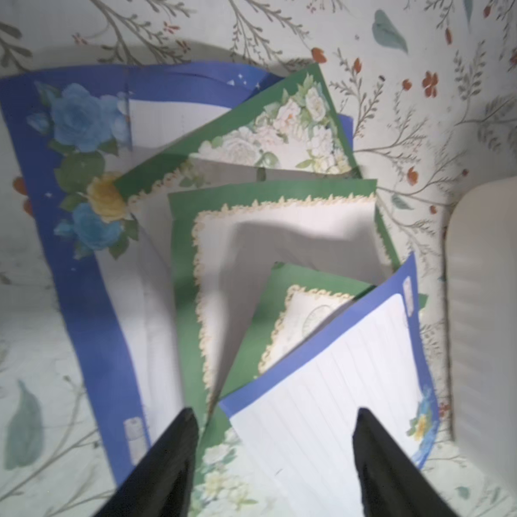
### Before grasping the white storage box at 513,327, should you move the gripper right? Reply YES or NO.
YES

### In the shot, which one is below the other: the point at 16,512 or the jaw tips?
the point at 16,512

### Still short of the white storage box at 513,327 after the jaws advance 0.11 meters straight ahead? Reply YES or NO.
NO

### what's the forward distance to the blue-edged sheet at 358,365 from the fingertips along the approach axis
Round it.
6 centimeters

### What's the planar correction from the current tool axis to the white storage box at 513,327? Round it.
15 centimeters to the right and 3 centimeters down

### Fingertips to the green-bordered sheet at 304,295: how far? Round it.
5 centimeters

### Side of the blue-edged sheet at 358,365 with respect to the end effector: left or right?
right

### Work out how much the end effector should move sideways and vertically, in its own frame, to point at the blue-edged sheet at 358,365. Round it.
5 centimeters to the right and 3 centimeters down

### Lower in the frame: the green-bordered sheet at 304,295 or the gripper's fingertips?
the gripper's fingertips

